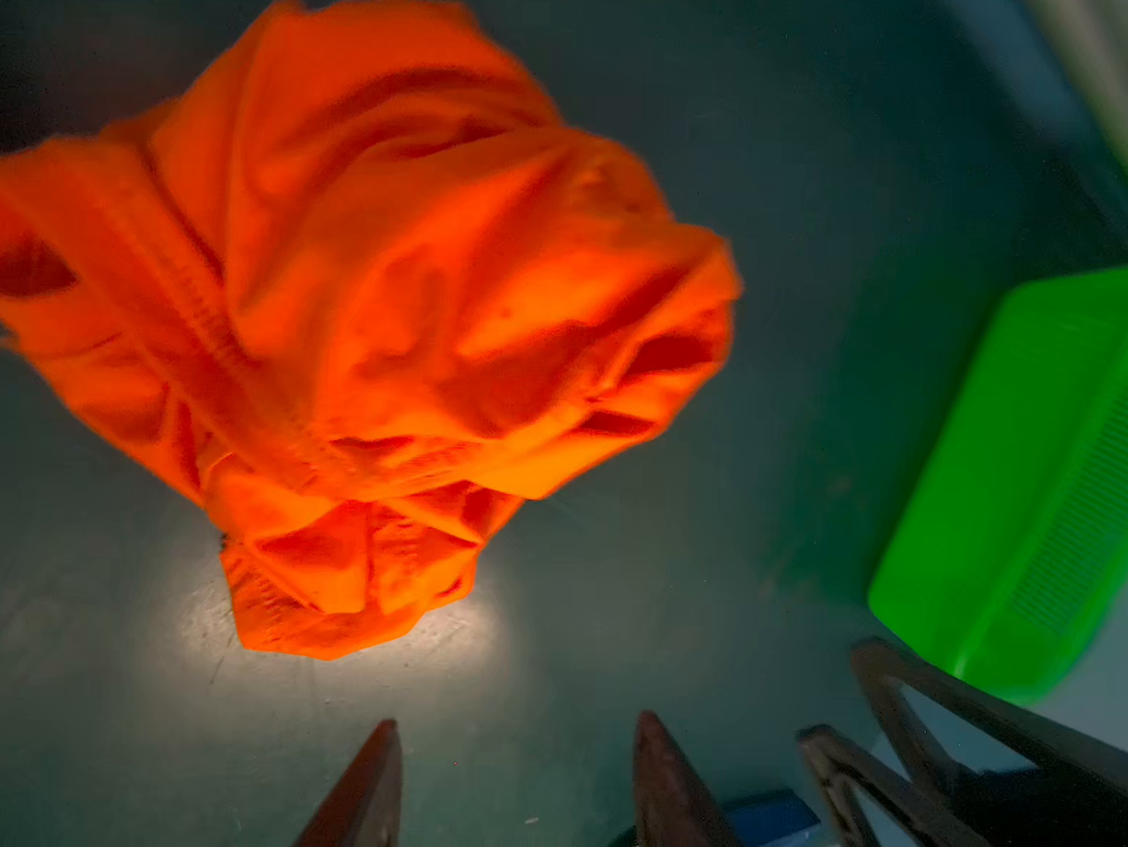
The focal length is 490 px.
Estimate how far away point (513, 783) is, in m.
0.37
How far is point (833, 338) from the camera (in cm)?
37.0
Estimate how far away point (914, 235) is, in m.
0.37
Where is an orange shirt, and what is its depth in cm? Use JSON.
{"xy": [360, 294], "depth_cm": 15.4}
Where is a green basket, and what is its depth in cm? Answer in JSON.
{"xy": [1078, 426], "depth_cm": 33.6}
